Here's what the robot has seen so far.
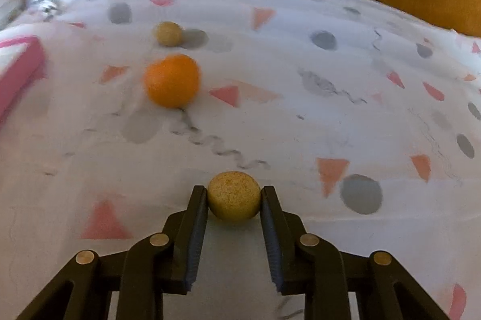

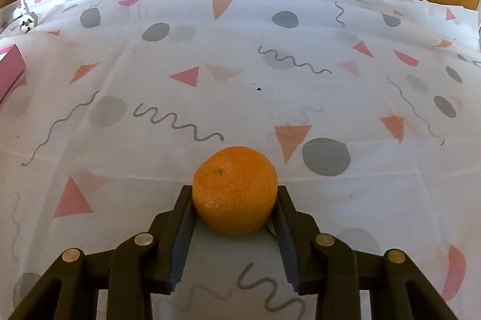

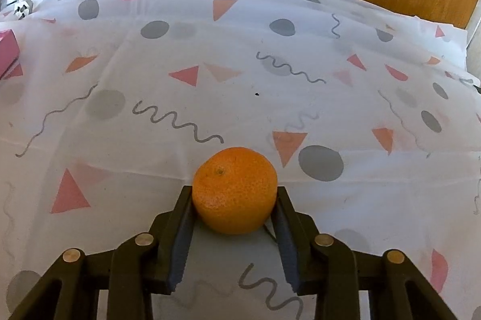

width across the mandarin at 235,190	3.7 centimetres
